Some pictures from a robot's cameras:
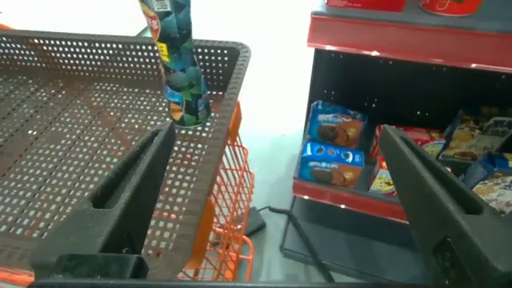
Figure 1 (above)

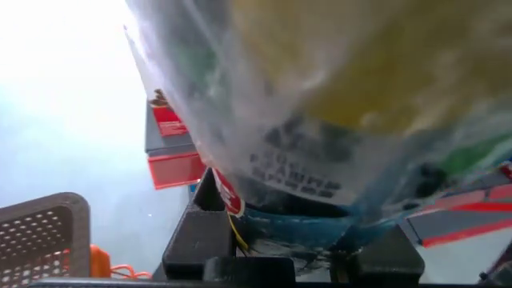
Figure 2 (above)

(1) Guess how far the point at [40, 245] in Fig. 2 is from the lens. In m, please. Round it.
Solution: 0.32 m
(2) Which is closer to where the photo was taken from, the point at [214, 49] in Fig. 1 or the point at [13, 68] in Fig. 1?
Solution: the point at [214, 49] in Fig. 1
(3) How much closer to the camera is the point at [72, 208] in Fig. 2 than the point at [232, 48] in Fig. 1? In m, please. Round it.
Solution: 0.11 m
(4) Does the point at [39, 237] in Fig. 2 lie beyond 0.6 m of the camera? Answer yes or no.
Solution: no
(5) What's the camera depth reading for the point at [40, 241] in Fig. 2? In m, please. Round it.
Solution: 0.32 m
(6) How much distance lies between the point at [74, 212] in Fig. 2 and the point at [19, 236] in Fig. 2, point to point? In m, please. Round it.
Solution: 0.08 m
